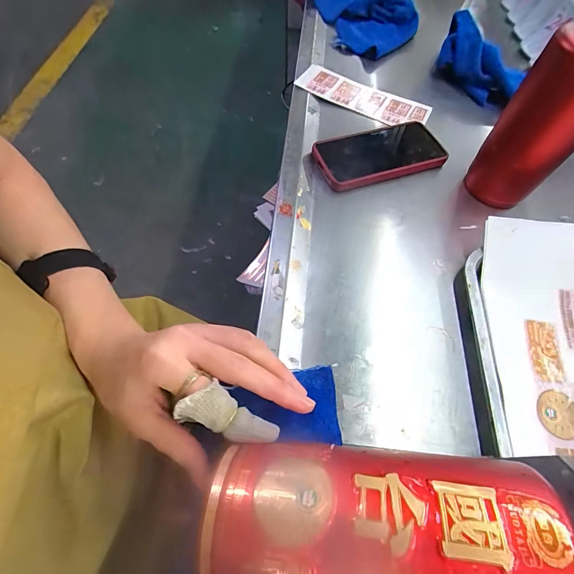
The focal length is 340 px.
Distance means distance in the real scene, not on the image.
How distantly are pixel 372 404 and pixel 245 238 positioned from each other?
3.385ft

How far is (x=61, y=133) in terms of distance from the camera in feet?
5.14

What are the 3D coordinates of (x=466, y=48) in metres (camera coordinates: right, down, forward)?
(0.282, -0.376, 0.532)

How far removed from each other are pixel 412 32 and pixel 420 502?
2.550 ft

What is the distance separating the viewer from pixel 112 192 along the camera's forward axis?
4.449ft

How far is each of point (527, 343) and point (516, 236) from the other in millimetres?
114

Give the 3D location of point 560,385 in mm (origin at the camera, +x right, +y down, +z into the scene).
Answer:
(253, 91, 313)

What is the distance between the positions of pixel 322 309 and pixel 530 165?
289 mm

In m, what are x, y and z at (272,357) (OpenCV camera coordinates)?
(-0.010, 0.049, 0.236)

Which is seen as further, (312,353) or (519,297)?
(519,297)

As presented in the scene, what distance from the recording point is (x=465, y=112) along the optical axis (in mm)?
563

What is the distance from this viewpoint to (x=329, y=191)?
1.391 feet

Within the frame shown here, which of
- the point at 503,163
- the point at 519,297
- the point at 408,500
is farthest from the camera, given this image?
the point at 503,163

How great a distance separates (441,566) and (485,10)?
1.07 m

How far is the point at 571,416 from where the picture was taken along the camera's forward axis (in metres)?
0.30

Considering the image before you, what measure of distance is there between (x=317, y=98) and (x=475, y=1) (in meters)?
0.64

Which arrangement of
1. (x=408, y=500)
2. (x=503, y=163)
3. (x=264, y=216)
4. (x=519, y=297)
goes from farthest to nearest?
1. (x=264, y=216)
2. (x=503, y=163)
3. (x=519, y=297)
4. (x=408, y=500)

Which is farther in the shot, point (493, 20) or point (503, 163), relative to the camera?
point (493, 20)

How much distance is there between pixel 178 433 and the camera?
0.22 m

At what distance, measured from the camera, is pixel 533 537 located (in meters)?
0.14

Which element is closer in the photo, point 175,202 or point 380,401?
point 380,401

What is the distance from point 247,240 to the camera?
49.66 inches

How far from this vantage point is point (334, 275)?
14.10 inches
